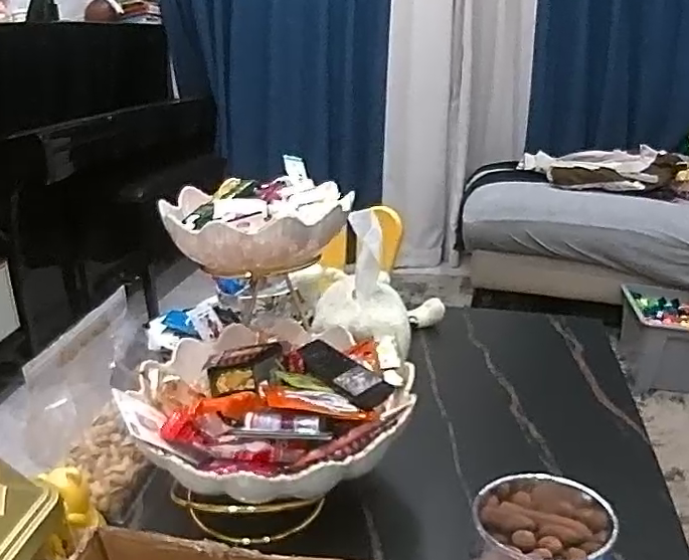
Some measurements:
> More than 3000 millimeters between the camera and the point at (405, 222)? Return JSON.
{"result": false}
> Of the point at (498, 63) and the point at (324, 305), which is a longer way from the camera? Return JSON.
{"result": "point at (498, 63)"}
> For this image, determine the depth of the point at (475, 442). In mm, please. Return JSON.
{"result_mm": 680}
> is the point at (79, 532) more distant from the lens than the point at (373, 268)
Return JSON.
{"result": false}
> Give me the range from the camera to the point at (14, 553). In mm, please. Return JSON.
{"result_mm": 381}
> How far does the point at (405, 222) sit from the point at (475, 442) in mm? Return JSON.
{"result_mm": 1964}
